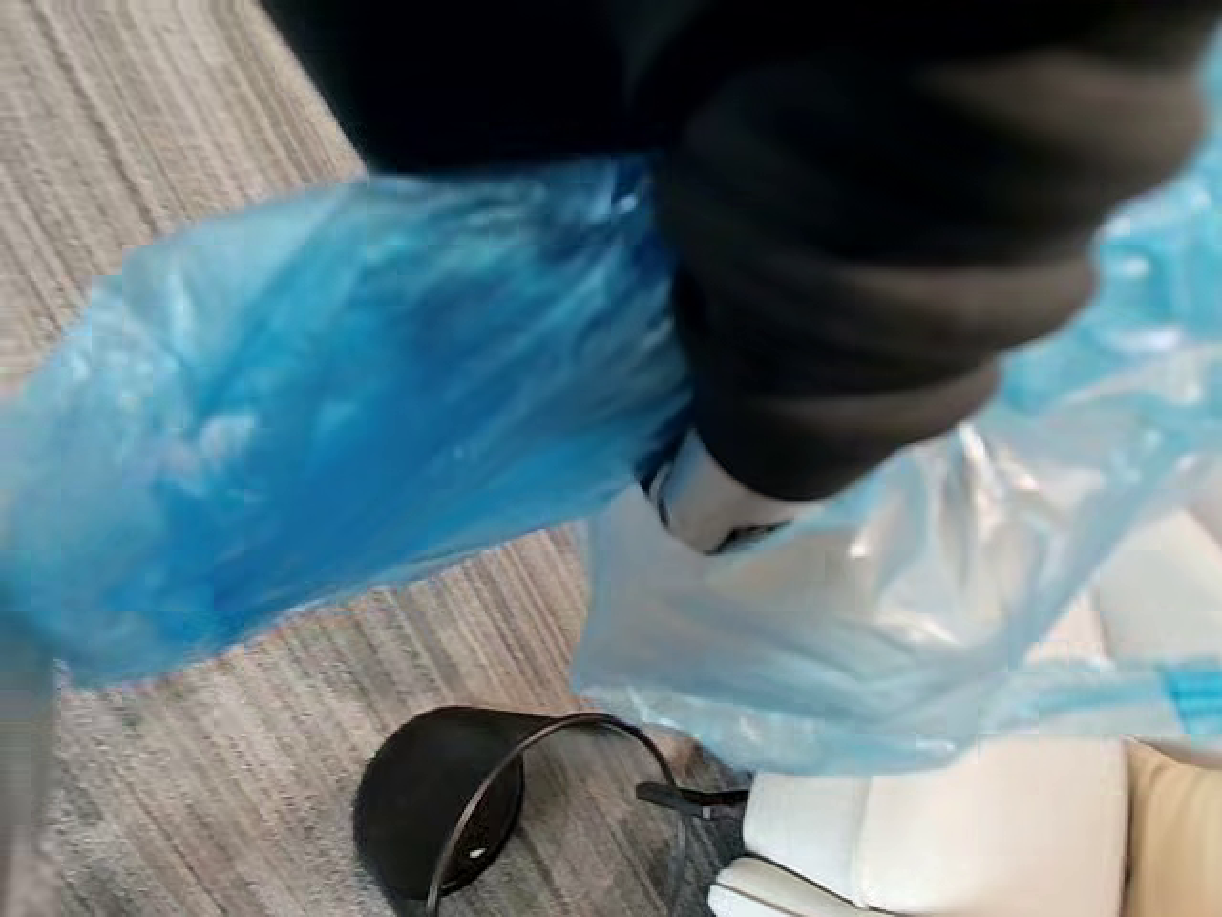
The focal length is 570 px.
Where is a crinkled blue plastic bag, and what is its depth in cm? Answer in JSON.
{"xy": [325, 392], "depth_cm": 7.1}
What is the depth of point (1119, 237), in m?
0.125
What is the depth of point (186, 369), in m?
0.068
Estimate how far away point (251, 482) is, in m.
0.074
